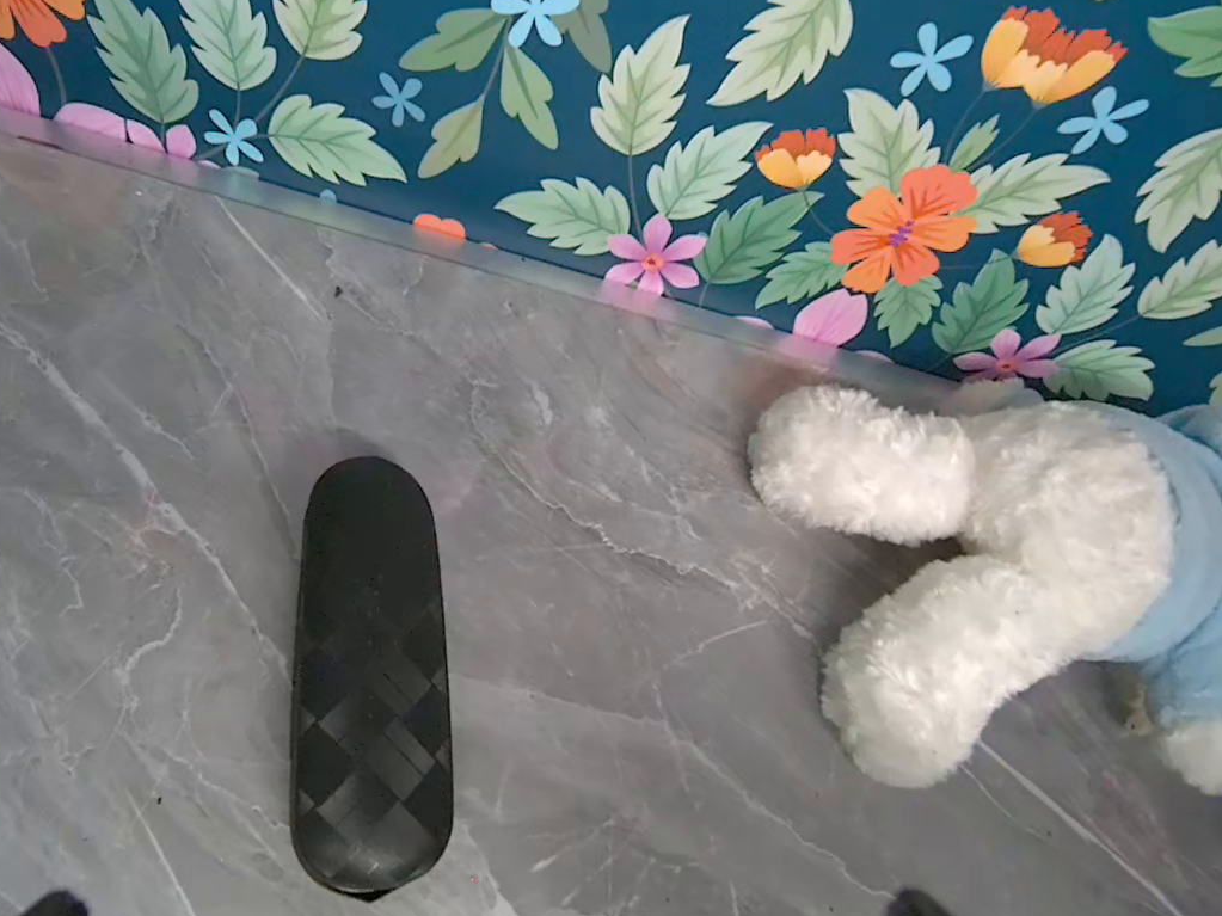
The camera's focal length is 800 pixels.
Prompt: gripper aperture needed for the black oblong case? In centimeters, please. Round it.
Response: 6

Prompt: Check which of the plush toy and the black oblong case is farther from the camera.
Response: plush toy

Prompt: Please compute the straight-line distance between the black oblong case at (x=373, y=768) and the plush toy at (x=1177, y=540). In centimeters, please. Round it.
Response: 35

